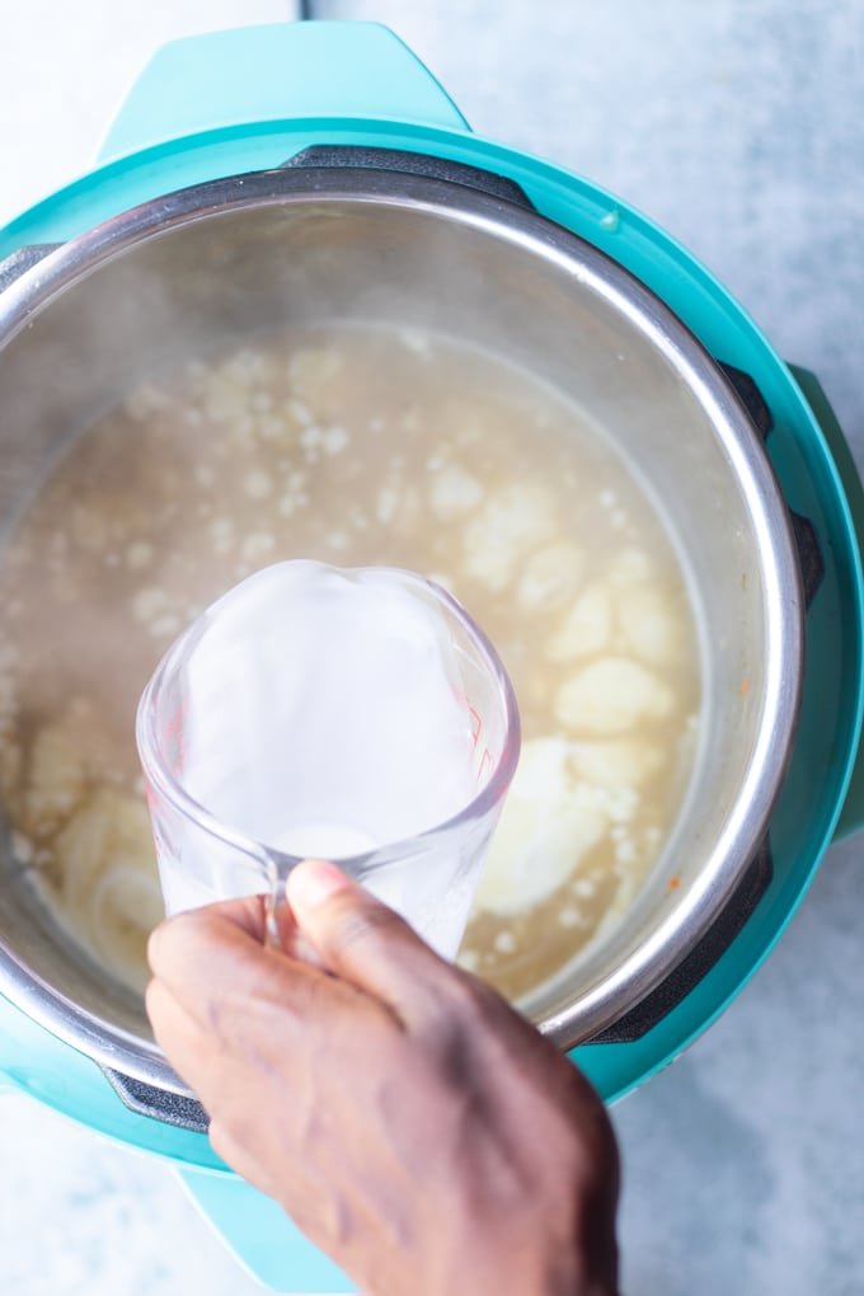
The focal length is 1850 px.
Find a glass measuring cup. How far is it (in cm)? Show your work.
Position in the image: (330, 743)
Opposite edges: (136, 732), (517, 749)
Apparent span = √((517 - 136)² + (749 - 732)²) = 381 px
Real span ≈ 9.3 cm
Depth = focal length × real span / apparent span = 1850 × 9.3 / 381 = 45.2 cm
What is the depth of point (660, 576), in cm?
56.1
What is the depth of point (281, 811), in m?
0.45
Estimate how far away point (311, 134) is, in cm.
48.3
